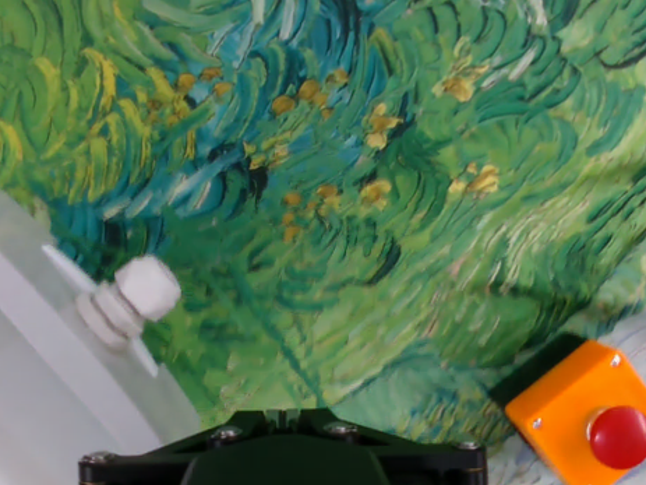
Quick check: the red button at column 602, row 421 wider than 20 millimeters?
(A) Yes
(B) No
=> A
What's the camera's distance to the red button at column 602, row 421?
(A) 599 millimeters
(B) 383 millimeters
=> B
